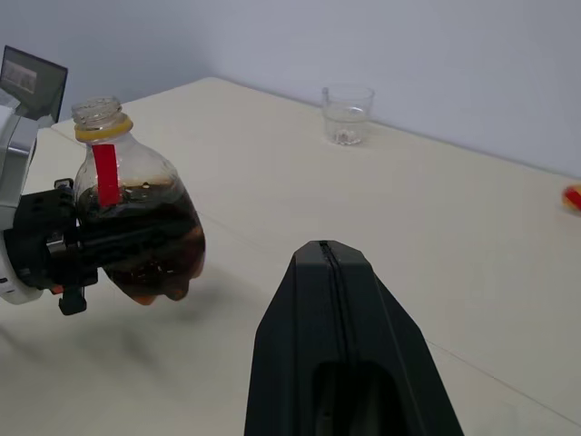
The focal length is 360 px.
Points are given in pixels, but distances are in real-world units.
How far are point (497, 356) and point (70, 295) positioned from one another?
12.64 inches

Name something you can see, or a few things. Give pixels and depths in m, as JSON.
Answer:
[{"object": "bottle", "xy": [134, 218], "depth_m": 0.224}]

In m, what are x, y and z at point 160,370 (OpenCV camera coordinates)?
(-0.093, 0.115, 0.269)

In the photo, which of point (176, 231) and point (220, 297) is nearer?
point (176, 231)

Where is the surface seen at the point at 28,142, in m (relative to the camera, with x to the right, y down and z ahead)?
(-0.147, -0.044, 0.205)

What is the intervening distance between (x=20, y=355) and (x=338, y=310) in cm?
31.3

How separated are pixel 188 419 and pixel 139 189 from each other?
158mm

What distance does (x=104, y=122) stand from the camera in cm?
21.4

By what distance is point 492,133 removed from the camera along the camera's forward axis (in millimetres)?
543

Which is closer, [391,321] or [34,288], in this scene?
[391,321]

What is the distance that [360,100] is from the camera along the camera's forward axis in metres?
0.538

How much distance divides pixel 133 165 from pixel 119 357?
6.03 inches

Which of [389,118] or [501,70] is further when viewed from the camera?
[389,118]

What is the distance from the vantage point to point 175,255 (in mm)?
244

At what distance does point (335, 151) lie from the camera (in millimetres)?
557

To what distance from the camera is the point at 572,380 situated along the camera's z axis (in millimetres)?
269

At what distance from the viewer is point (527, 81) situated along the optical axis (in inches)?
19.10

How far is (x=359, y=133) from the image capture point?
563 mm
